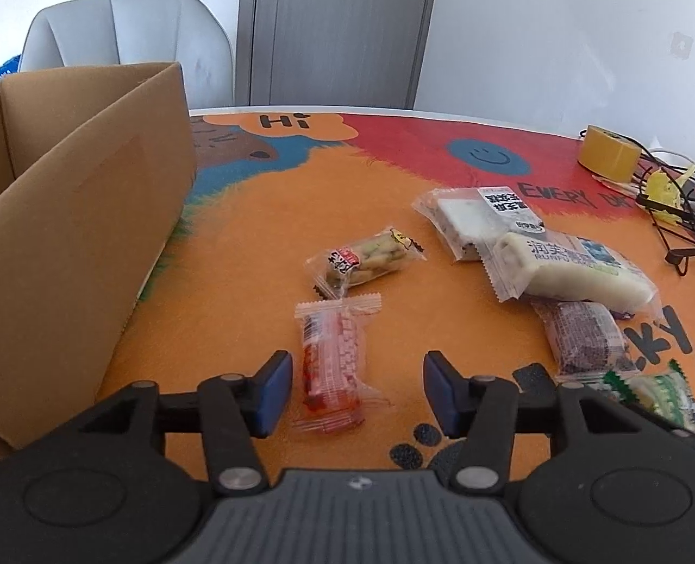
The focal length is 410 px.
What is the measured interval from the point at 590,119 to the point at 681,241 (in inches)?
26.37

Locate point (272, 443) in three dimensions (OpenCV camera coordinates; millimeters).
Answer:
(-28, 60, 142)

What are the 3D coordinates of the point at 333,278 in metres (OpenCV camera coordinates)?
(-0.007, -0.002, 0.198)

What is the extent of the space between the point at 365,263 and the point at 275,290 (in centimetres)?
4.8

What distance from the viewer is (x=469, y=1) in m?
1.221

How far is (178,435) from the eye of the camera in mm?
134

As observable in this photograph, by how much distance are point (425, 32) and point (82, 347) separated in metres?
1.926

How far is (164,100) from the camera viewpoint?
0.166m

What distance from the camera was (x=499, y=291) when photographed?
18.8cm

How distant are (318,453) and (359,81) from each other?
186.9 centimetres

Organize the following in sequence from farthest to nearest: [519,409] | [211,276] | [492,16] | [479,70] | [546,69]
[479,70] > [492,16] > [546,69] > [211,276] > [519,409]

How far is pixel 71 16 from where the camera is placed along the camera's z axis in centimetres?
51.7

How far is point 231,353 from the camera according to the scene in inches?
6.72

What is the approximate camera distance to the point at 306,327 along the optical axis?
6.77 inches

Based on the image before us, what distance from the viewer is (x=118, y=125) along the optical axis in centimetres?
12.9

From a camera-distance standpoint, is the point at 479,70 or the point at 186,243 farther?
the point at 479,70

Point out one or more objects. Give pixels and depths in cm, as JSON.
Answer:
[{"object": "grey chair", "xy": [126, 39], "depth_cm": 62.3}, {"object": "white bar packet", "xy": [479, 221], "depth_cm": 22.9}, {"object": "open cardboard box", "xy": [55, 238], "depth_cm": 10.3}, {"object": "biscuit packet", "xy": [368, 259], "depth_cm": 20.6}, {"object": "long white cake packet", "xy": [571, 270], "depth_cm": 18.5}, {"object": "red-and-pink snack packet", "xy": [332, 368], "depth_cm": 15.4}]

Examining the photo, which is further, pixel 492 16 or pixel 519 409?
pixel 492 16
